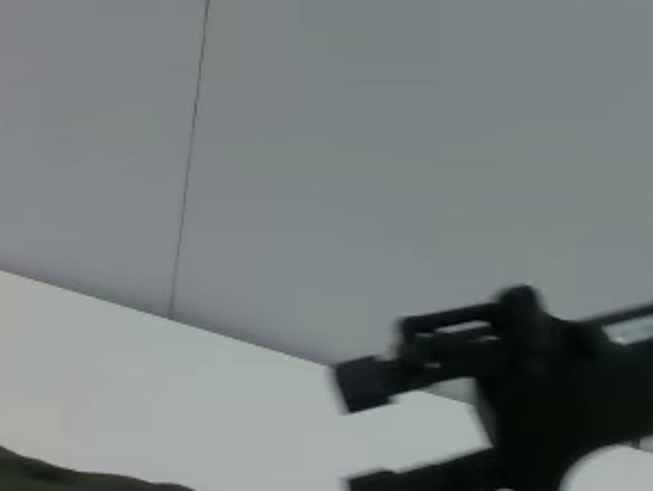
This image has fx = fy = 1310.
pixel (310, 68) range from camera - 97.4 centimeters.
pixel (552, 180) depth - 89.7 centimeters.
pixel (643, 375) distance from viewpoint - 49.9 centimeters.
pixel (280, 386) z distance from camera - 90.9 centimeters.
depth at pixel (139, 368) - 90.0 centimeters.
